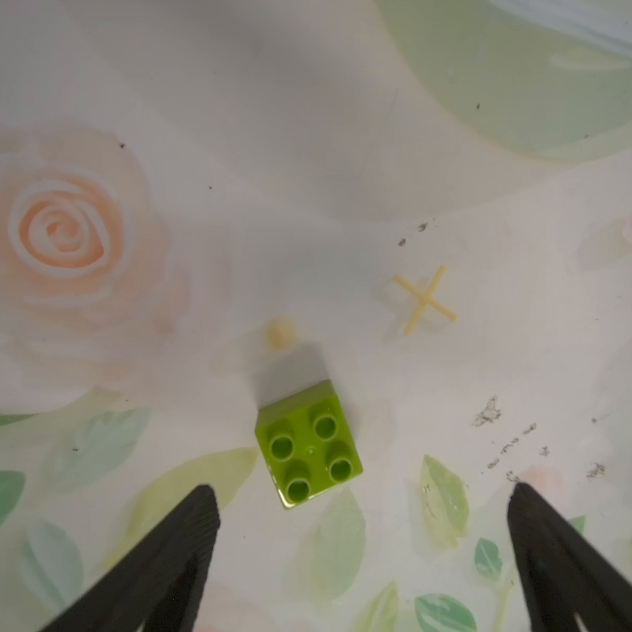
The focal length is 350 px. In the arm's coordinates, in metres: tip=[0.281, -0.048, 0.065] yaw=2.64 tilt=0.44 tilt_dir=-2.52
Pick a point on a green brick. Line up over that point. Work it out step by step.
Green brick: pixel (301, 431)
Going straight down, the gripper lands at: (346, 443)
Gap right in the picture ≈ -0.016 m
Gap up in the picture ≈ 0.005 m
Picture right, in the arm's axes = (cos(yaw), sin(yaw)) = (cos(2.64), sin(2.64)) = (-0.877, 0.481)
Picture up, in the arm's axes = (-sin(yaw), cos(yaw)) = (-0.481, -0.877)
Move = gap right × picture right + gap up × picture up = -0.016 × (-0.877, 0.481) + 0.005 × (-0.481, -0.877) = (0.012, -0.012) m
Target = tip + move = (0.281, -0.048) + (0.012, -0.012) = (0.293, -0.060) m
Length of the move = √(0.012² + (-0.012)²) = 0.017 m
Lined up before the move (within 0.02 m)? 0.017 < 0.02, so yes
